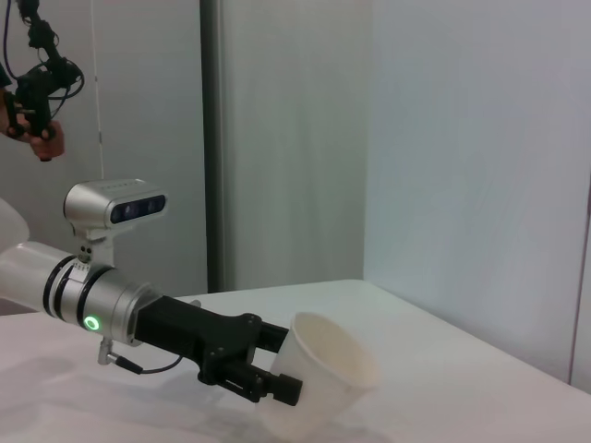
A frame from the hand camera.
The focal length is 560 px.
- How far away does the surface at (343,137) sit from the point where this was shot?
- 1.36m
- Give me the depth of the surface at (264,289).
- 0.90m
- The surface at (368,176) is it farther from camera than the surface at (246,189)? (Y/N)
- N
- Estimate the camera's range to the surface at (127,100).
- 1.95m
- So how far away from us is the surface at (133,40) in this picture?
- 1.92m
- How much distance separates the camera from the surface at (193,323)?
- 0.46m
- How far apart are the surface at (264,289) and the surface at (133,40) in real space, point to point?
- 1.36m
